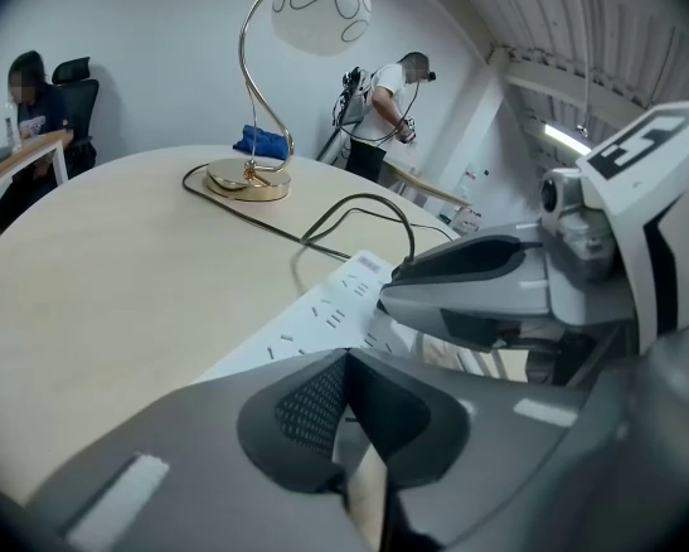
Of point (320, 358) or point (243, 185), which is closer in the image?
point (320, 358)

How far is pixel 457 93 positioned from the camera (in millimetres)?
1344

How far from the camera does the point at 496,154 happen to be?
216.0 centimetres

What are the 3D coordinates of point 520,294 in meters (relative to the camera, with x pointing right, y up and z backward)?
(0.081, -0.010, -0.068)

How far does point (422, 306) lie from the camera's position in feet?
0.326

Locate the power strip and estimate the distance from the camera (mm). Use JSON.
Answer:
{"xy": [311, 319], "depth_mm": 123}

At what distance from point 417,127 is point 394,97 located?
980 millimetres

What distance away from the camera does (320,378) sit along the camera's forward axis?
0.085m

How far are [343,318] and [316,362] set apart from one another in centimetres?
4.4

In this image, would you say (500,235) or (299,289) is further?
(299,289)

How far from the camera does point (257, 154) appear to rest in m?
0.415

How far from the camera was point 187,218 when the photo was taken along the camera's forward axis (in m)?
0.179

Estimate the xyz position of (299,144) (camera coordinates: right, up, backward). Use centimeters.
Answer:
(-37.3, 104.8, -130.0)

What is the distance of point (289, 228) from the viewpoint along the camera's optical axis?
237 mm

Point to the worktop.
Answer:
(103, 280)

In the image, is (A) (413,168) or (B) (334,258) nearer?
(B) (334,258)

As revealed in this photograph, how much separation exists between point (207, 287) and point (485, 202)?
3.978m

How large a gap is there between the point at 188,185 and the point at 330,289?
0.276 m

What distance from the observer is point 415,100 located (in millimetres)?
1288
